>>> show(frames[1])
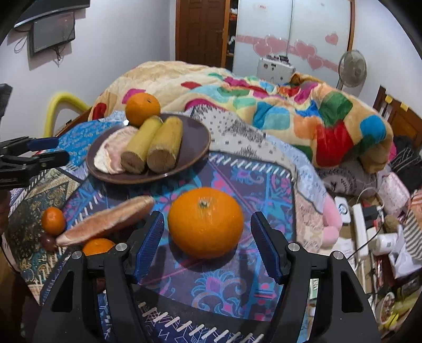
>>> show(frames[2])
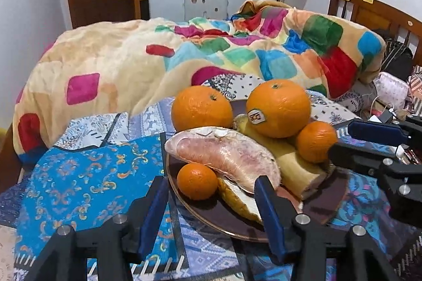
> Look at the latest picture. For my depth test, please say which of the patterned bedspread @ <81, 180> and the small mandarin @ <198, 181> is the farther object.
the patterned bedspread
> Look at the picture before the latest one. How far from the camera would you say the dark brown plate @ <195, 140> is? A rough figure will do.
around 236 mm
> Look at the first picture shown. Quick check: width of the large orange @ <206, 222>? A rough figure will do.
around 60 mm
